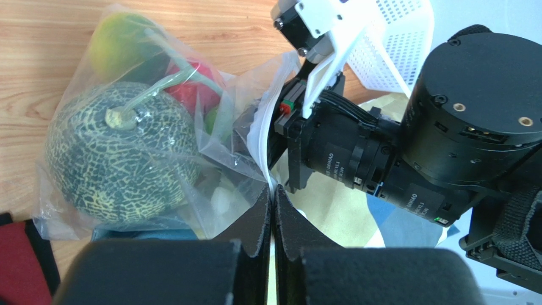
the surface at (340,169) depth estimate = 192 mm
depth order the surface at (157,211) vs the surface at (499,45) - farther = the surface at (157,211)
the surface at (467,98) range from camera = 104 mm
